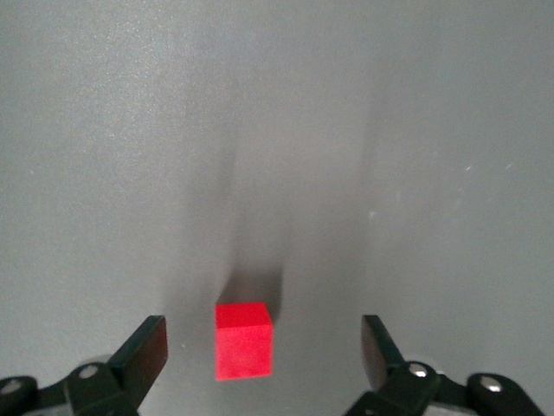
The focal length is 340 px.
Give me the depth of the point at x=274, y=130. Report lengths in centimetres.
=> 22.2
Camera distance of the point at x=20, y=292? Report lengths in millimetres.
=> 206
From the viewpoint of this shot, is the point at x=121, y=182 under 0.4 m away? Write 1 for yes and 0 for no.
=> 1
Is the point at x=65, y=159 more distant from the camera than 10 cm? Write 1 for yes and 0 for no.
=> 1
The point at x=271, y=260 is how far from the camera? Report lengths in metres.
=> 0.234
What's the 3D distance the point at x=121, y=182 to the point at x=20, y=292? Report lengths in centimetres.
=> 9.2
